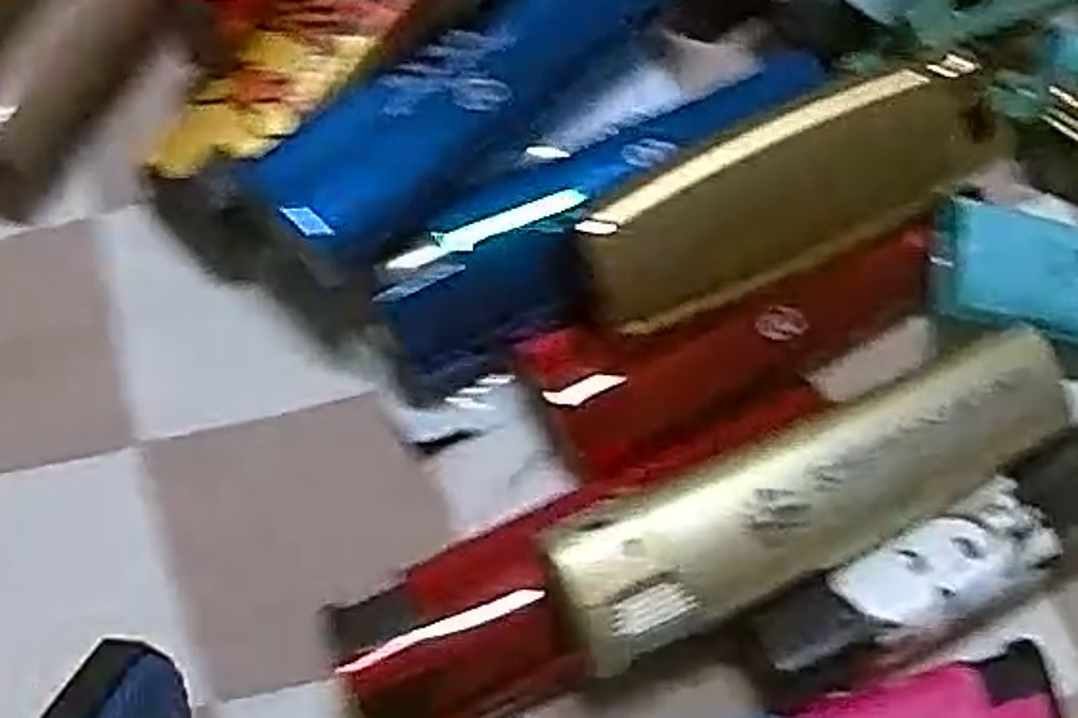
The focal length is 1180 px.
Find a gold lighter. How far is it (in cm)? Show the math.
Location: (705, 544)
Edge pixels: (781, 433), (845, 560)
Apparent span = √((845 − 781)² + (560 − 433)²) = 142 px
Physical span ≈ 1.9 cm
Distance from the camera = focal length × physical span ÷ apparent span = 1180 × 1.9 ÷ 142 = 15.8 cm
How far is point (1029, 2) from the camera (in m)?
0.189
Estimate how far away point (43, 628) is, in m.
0.137
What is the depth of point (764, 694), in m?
0.153
